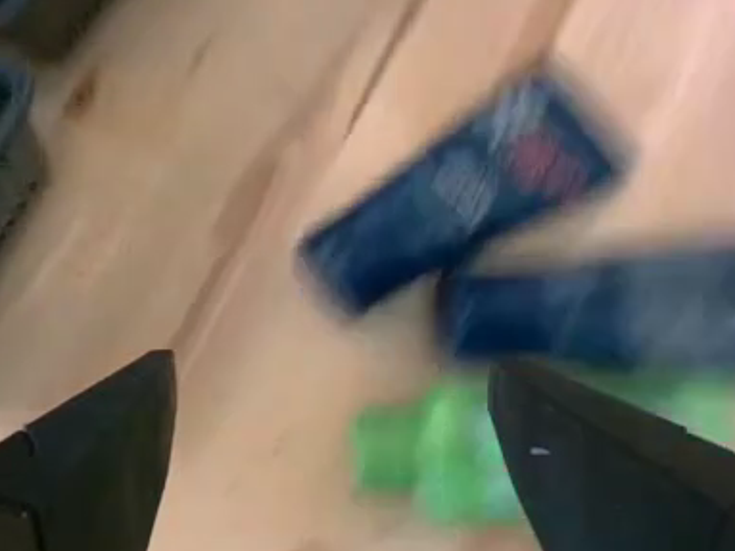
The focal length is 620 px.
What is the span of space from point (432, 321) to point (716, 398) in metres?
0.077

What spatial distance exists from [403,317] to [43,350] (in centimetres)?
11.2

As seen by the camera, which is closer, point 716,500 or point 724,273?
point 716,500

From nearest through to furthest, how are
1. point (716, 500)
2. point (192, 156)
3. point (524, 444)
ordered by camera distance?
1. point (716, 500)
2. point (524, 444)
3. point (192, 156)

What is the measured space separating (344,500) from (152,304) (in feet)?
0.271

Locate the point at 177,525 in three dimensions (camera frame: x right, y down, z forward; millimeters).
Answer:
(-56, 74, 178)

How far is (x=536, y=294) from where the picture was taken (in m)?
0.177

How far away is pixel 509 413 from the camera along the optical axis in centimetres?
10.4

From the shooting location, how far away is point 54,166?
189 millimetres

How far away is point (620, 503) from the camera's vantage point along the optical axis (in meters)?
0.078

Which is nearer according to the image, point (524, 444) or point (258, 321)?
point (524, 444)

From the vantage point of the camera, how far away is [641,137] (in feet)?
0.691

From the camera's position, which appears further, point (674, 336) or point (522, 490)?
point (674, 336)

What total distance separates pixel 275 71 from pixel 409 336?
96mm

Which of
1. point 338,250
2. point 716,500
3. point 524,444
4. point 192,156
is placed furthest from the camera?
point 192,156

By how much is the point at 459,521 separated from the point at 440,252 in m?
0.070

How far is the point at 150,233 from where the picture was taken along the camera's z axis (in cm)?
18.9

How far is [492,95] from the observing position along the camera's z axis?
20.8 cm

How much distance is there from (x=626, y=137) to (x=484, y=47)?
53 millimetres

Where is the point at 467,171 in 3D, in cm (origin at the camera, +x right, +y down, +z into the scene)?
(2.8, -3.0, 18.3)

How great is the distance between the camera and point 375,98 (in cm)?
20.4

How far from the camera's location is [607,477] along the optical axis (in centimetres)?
8.0

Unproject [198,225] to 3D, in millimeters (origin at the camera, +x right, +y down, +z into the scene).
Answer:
(-54, -16, 192)
